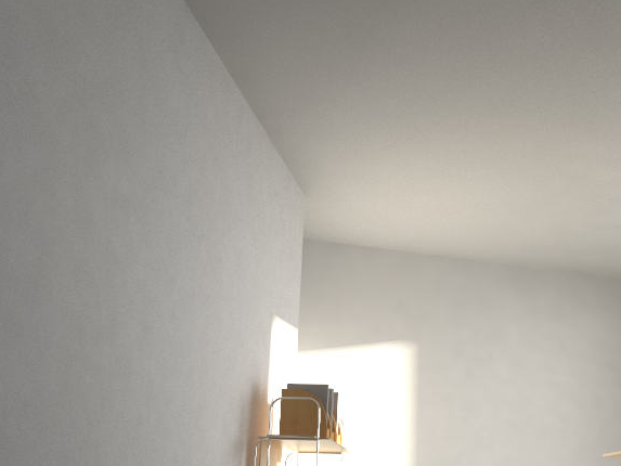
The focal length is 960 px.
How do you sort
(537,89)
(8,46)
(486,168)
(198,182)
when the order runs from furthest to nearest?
(486,168) > (537,89) > (198,182) > (8,46)

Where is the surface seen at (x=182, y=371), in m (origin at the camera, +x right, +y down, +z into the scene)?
(-0.51, 0.55, 3.81)

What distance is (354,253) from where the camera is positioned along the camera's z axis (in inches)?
269

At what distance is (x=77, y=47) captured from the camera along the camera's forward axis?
9.89 feet

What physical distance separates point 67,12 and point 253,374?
2.32 metres

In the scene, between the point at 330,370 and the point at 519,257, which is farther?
the point at 519,257

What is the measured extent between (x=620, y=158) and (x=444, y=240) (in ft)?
5.43

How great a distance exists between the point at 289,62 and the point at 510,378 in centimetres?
338

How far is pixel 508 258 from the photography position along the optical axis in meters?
6.99

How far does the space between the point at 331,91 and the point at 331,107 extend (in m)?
0.17

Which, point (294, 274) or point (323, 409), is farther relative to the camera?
point (294, 274)

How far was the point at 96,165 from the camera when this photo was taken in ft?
10.2

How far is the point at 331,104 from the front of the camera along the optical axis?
481 cm

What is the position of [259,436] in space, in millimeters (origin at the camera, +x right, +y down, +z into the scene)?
(-260, 1036, 4845)

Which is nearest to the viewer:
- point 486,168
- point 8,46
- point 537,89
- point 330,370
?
point 8,46

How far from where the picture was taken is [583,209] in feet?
19.7

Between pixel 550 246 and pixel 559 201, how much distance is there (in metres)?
0.88

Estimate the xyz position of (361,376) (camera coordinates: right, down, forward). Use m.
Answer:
(0.35, 0.99, 6.57)

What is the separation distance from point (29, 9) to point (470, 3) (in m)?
1.88

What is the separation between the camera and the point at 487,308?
22.8 ft

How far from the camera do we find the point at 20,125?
265 cm

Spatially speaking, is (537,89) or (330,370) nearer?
(537,89)

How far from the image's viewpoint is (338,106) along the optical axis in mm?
4825
